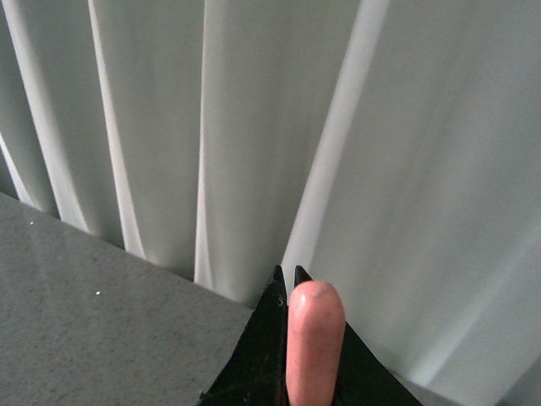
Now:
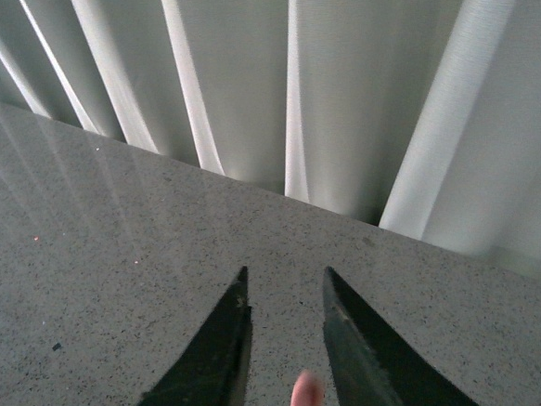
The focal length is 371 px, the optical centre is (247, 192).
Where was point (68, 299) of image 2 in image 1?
out of view
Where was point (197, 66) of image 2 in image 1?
[129, 177]
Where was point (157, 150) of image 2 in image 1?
[88, 230]
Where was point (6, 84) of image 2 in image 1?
out of view
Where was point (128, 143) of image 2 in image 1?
[62, 220]
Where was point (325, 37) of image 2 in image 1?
[223, 179]
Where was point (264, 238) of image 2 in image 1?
[171, 320]
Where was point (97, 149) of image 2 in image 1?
[31, 223]
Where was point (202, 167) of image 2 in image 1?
[127, 250]
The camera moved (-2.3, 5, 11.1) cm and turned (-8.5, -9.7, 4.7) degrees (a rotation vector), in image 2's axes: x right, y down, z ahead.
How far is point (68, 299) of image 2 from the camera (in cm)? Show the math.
Match in image 1: out of view, so can't triangulate
Depth: about 38.5 cm
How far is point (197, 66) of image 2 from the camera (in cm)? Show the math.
Match in image 1: (129, 177)
Lens distortion: small
Without the rotation = (129, 177) rotated by (8.5, 9.7, -4.7) degrees = (191, 130)
Disparity in y = 130 - 66 = 64 px
Pixels from centre = 130 - 192 = -62 px
Depth = (focal length * move down - pixels from centre * move ahead) / disparity = (371 * 5 - (-62) * 11.1) / 64 = (1855 - (-688.2)) / 64 = 2543.2 / 64 = 39.7 cm
